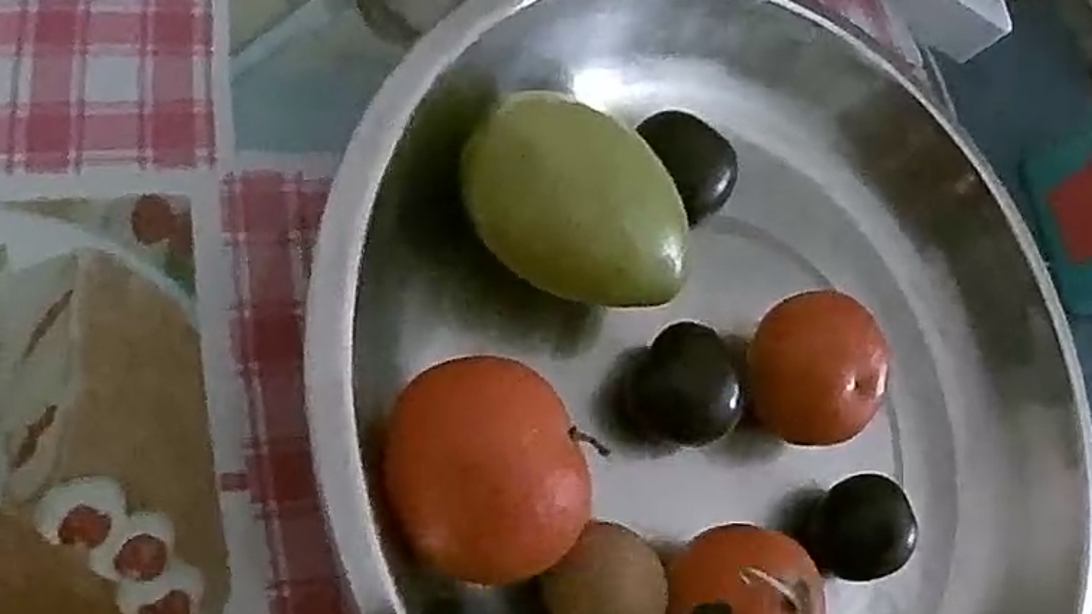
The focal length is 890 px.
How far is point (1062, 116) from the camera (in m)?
0.387
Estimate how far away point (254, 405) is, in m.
0.160
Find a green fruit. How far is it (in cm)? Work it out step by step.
Location: (572, 202)
Opposite edges: (464, 150), (686, 256)
Apparent size = √((686 − 464)² + (256 − 150)²) = 246 px
Real size ≈ 5.1 cm
Depth = focal length × real size / apparent size = 890 × 5.1 / 246 = 18.5 cm
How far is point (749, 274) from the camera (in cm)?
23.4
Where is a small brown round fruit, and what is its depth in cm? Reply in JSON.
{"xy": [605, 591], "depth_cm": 16.5}
